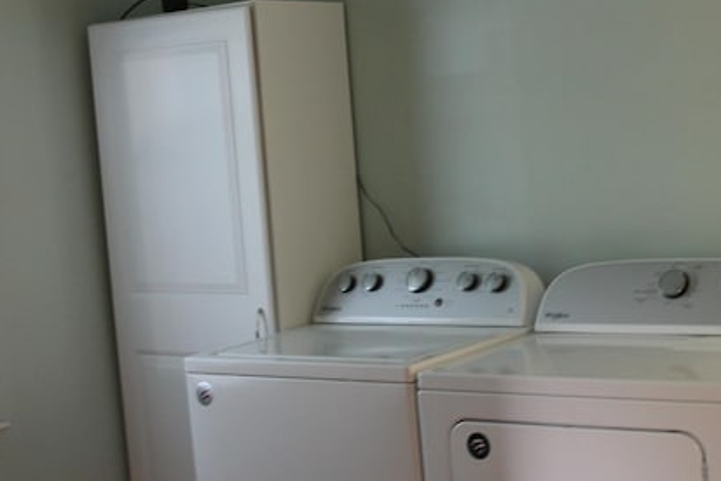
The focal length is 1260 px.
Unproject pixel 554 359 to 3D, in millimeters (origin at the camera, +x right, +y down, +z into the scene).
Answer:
(384, 237, 2496)

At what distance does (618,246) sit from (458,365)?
2.04 ft

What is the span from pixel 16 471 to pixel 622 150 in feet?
5.65

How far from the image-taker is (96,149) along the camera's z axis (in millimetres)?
3479

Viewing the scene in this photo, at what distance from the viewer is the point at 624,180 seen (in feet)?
9.56

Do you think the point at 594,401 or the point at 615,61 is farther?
the point at 615,61

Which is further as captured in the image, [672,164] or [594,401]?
[672,164]

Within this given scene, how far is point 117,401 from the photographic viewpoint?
11.5 feet

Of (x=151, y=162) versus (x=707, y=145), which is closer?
(x=707, y=145)

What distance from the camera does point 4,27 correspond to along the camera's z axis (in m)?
3.23

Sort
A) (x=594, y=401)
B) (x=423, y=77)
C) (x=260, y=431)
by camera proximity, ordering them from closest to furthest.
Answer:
(x=594, y=401) → (x=260, y=431) → (x=423, y=77)

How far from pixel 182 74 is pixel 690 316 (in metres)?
1.40

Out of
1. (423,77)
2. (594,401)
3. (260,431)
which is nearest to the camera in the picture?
(594,401)

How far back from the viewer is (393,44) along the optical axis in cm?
326

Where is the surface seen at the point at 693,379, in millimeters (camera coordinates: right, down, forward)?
(581, 242, 2192)

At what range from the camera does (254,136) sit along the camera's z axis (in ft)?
10.2

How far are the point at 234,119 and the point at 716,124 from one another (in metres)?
1.15

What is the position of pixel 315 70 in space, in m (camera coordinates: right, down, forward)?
(-0.12, -0.44, 3.25)

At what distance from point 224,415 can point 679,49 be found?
1.29m

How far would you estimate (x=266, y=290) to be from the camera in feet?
10.3

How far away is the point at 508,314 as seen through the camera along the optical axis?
2.90m

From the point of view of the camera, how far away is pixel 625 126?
9.51 ft

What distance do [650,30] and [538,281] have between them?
63 cm
